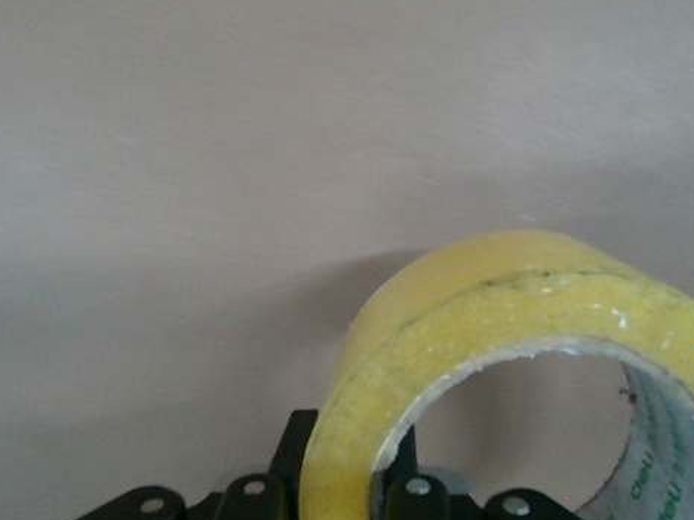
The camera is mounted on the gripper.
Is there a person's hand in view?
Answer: No
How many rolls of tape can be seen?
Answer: There is one roll of tape.
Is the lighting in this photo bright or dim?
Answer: Fairly dim
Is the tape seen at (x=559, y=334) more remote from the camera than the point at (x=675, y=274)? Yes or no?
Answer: No.
